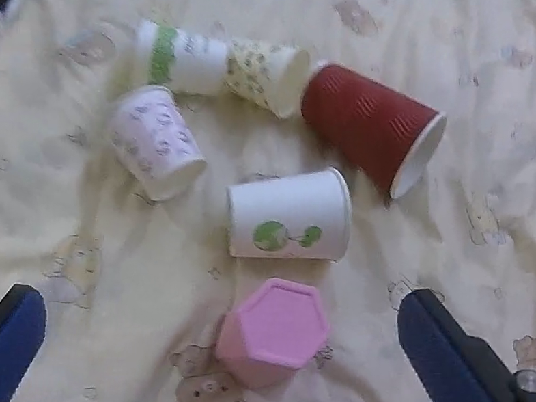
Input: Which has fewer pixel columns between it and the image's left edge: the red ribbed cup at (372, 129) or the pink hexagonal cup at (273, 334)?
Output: The pink hexagonal cup
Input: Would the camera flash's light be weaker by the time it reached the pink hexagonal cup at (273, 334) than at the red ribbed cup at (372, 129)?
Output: No
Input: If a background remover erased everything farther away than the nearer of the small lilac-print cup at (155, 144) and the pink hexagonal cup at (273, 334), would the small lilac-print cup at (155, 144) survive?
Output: No
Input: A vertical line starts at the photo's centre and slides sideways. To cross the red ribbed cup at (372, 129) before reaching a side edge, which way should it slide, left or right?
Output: Right
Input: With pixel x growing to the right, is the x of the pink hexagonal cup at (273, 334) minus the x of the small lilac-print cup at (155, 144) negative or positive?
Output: Positive
